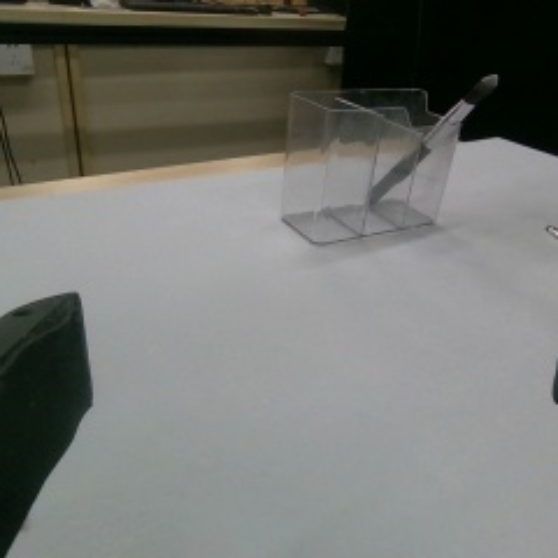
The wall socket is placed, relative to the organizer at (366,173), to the left in this shot.
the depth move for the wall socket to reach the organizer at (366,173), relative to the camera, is closer
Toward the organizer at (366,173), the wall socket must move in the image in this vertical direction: down.
